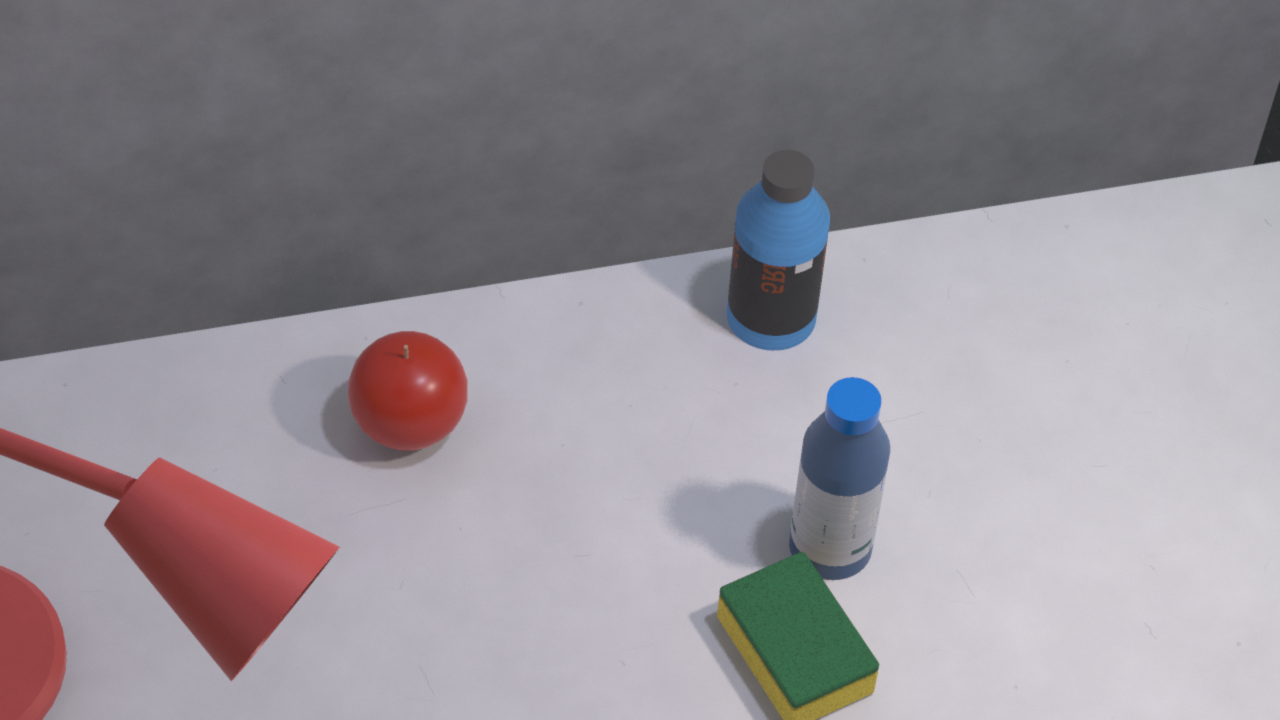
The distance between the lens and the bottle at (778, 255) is 169 cm.
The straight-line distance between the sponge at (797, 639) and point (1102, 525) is 21 cm.
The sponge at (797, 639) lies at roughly 161 cm from the camera.
